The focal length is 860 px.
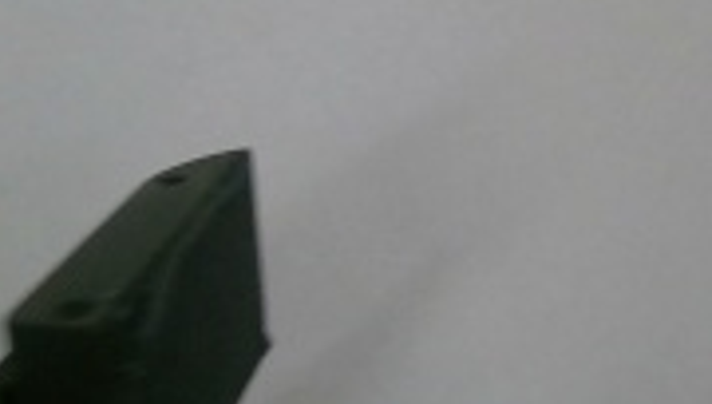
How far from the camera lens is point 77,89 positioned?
0.570 ft

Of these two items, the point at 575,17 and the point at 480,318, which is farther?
the point at 575,17

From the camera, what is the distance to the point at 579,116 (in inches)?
7.74

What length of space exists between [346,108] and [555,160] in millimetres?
48

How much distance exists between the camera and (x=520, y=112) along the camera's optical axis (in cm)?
19.4

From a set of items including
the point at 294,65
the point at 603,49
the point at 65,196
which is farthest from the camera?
the point at 603,49

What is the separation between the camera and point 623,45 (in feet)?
0.685

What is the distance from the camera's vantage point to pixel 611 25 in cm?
21.1

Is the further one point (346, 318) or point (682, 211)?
point (682, 211)

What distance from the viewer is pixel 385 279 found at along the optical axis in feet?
0.559

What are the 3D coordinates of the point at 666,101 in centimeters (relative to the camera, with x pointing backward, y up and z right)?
(-20.5, 2.5, 7.7)

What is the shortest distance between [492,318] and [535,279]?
1.4 centimetres

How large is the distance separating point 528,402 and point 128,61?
4.09 inches

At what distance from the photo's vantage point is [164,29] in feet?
0.601

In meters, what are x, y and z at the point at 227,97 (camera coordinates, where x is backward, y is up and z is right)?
(-0.180, 0.021, -0.025)

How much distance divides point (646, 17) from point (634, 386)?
9.8cm

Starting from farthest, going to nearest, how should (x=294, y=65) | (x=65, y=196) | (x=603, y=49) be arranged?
(x=603, y=49) > (x=294, y=65) > (x=65, y=196)

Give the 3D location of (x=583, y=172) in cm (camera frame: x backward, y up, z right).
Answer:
(-19.1, 0.7, 5.2)

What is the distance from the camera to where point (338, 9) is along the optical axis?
19.4 cm

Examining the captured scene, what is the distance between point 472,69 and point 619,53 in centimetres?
4.1

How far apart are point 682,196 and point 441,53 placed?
6.6 cm

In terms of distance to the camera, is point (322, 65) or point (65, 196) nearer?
point (65, 196)

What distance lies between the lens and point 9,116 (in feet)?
0.554
